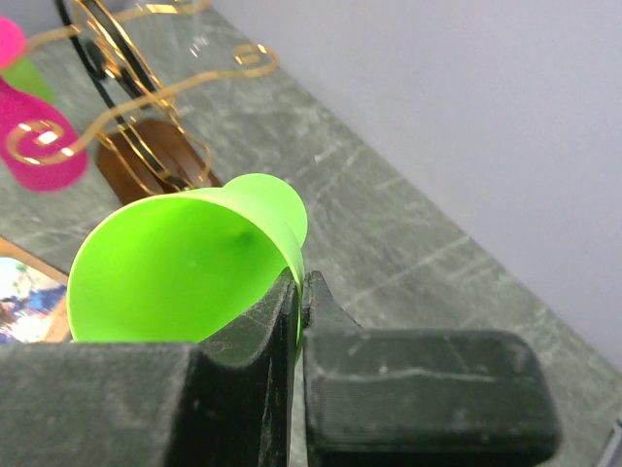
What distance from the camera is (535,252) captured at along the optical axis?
1.833 ft

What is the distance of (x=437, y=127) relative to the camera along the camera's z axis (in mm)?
555

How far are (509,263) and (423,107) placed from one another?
0.931ft

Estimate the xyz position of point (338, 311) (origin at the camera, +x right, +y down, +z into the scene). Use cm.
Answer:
(0.5, 2.1, 9.9)

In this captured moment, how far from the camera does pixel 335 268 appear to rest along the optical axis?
0.59 m

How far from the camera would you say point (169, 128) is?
0.64 m

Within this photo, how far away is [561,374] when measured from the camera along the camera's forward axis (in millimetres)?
564

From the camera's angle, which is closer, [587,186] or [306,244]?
[587,186]

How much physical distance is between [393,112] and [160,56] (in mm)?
452

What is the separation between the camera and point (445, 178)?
60.5 centimetres

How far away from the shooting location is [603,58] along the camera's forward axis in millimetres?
357

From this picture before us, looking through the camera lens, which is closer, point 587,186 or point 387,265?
point 587,186

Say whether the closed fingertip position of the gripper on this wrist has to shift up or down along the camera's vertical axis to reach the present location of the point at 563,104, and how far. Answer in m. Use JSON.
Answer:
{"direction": "up", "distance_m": 0.153}

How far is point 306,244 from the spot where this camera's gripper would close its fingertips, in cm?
44.7

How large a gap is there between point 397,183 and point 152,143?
0.41 metres

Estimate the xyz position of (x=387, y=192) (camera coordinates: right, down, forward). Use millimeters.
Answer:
(118, -66, 655)

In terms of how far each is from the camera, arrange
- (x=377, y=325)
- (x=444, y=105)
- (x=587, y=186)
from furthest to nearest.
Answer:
(x=377, y=325) > (x=444, y=105) > (x=587, y=186)

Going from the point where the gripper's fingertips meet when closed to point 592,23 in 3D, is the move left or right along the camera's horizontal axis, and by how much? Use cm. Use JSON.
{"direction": "right", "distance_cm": 25.5}

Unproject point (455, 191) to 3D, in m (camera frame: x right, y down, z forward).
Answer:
(0.217, -0.063, 0.604)

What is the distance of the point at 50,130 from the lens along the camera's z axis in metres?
0.40

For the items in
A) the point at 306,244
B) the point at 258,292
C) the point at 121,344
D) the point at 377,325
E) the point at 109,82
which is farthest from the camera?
the point at 109,82

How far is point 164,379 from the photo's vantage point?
0.03m

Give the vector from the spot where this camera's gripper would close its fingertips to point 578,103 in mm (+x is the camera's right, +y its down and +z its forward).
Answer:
(276, -150, 246)

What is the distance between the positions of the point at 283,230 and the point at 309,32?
0.58 meters

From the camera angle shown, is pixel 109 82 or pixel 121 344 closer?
pixel 121 344

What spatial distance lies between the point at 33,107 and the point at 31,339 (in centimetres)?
29.1

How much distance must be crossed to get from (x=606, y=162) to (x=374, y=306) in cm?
33.6
